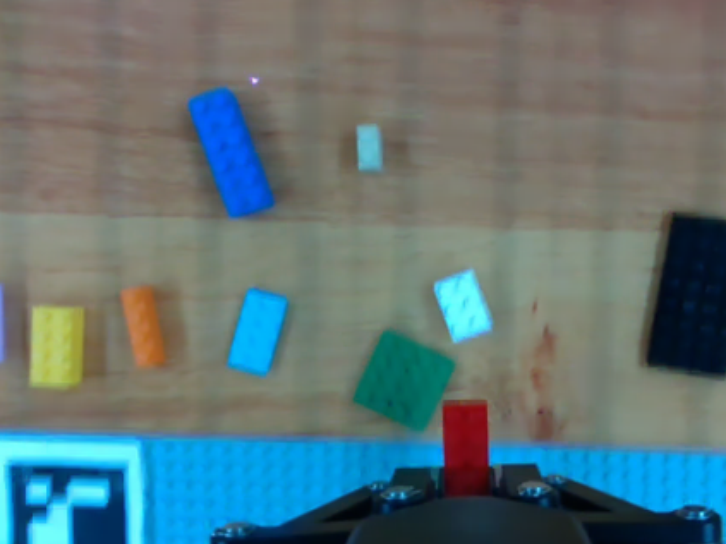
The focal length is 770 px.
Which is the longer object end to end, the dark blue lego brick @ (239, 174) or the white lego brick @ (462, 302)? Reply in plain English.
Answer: The larger object between the dark blue lego brick @ (239, 174) and the white lego brick @ (462, 302) turns out to be the dark blue lego brick.
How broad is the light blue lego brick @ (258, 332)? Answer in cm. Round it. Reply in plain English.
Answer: A grasp on the light blue lego brick @ (258, 332) requires a jaw opening of about 2 centimetres.
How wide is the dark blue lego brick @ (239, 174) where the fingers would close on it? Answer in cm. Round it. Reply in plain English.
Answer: Measured across, the dark blue lego brick @ (239, 174) comes to 2 centimetres.
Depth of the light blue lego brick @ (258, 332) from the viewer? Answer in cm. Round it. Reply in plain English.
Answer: The z-distance from the camera to the light blue lego brick @ (258, 332) is 31 centimetres.
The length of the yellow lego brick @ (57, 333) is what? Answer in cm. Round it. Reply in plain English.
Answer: A ruler laid along the yellow lego brick @ (57, 333) would read about 3 centimetres.
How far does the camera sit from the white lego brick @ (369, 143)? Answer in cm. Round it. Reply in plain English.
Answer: The distance from the camera to the white lego brick @ (369, 143) comes out to 30 centimetres.
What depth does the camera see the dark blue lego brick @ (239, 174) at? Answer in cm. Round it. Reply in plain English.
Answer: In camera coordinates, the dark blue lego brick @ (239, 174) has a depth of 30 centimetres.
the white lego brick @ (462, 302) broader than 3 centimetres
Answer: no
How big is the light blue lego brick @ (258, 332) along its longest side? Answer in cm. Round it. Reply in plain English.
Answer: The longest visible dimension of the light blue lego brick @ (258, 332) is 3 centimetres.
